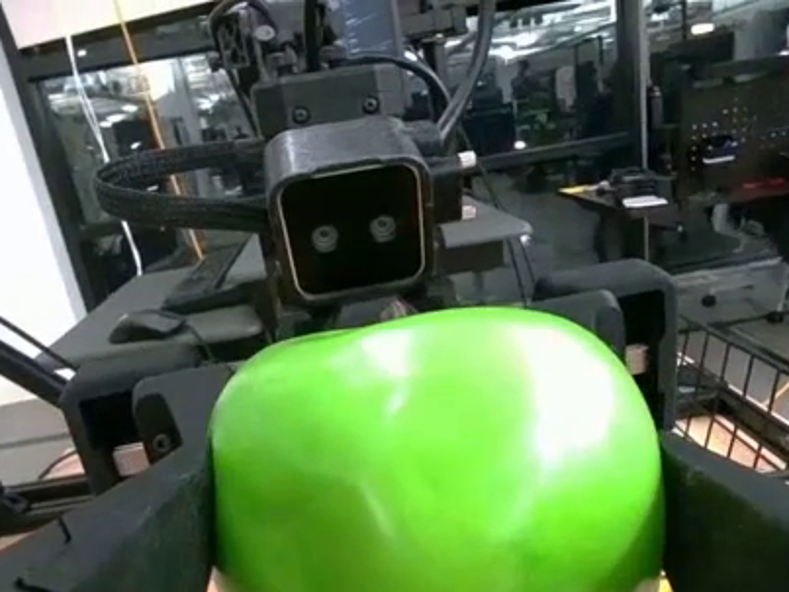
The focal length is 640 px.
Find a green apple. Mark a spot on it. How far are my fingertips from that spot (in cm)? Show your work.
Where the fingertips would meet: pixel (436, 461), depth ≈ 10.9 cm
Green apple: pixel (433, 440), depth ≈ 8.4 cm
Forward = object depth - fingertip depth = 8.4 - 10.9 = -2.5 cm
Right of the fingertips ≈ -0.3 cm
Down from the fingertips ≈ -0.7 cm
Distance = √(forward² + right² + down²) = √((-2.5)² + (-0.3)² + (-0.7)²) = 2.6 cm
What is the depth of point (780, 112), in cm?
197.2
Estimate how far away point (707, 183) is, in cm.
201.4
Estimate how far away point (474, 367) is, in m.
0.09
